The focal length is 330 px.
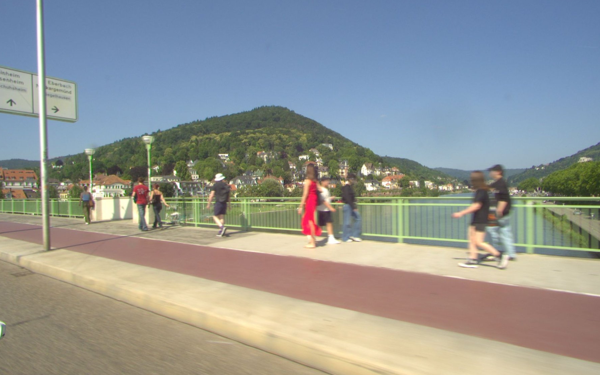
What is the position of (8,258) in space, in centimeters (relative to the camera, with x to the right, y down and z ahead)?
(-700, 164, 785)

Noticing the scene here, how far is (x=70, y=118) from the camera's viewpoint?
1334cm

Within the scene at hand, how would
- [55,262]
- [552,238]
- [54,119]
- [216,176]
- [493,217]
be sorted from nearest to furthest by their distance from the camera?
[493,217] < [552,238] < [55,262] < [216,176] < [54,119]

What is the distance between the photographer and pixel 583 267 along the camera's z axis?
5355 mm

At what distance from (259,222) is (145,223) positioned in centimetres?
416

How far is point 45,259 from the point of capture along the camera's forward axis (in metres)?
6.86

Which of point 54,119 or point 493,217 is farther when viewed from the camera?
point 54,119

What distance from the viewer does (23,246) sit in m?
8.65

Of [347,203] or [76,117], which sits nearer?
[347,203]

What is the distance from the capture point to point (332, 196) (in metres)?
8.10

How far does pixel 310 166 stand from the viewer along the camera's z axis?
7423 mm

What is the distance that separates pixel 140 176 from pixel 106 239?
2732 mm

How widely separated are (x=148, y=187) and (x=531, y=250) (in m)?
11.2

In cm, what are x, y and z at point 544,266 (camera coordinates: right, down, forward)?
(407, 128, 551)

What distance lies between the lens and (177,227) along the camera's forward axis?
39.4ft

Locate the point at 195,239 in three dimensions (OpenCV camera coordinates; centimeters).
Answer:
(-289, 138, 903)

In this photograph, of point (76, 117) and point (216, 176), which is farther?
point (76, 117)

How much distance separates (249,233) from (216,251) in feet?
9.49

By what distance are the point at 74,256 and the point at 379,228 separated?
6976mm

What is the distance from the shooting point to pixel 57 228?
12471mm

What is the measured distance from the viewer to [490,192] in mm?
5177

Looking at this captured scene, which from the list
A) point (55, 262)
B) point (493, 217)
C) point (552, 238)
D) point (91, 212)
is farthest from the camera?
point (91, 212)

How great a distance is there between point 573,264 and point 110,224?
591 inches
